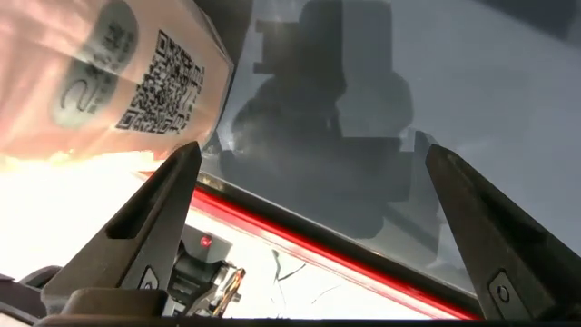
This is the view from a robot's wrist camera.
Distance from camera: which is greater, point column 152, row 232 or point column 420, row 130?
point column 420, row 130
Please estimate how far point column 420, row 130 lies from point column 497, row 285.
8 cm
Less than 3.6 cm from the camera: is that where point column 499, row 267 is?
no
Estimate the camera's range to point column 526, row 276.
7 cm
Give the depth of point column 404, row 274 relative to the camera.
15 cm
